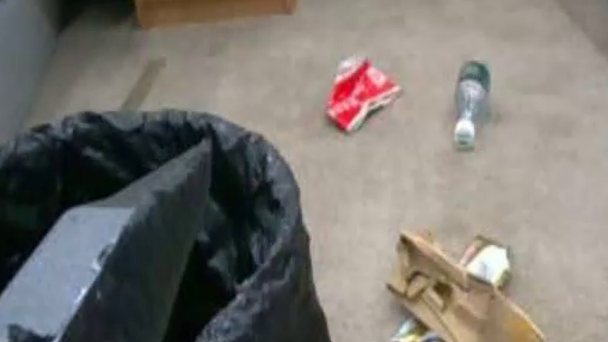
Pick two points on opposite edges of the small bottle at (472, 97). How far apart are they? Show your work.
Real size ≈ 14.4 cm
Opposite edges: (467, 150), (476, 61)
Size in the image = √((476 − 467)² + (150 − 61)²) = 89 px
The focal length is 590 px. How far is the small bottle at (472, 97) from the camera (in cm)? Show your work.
Depth = focal length × real size ÷ size in the image = 590 × 14.4 ÷ 89 = 95.5 cm
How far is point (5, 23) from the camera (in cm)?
105.4
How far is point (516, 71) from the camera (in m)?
1.184
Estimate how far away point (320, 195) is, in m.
0.891
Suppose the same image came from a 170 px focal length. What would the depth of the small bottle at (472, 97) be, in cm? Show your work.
Depth = focal length × real size ÷ size in the image = 170 × 14.4 ÷ 89 = 27.5 cm
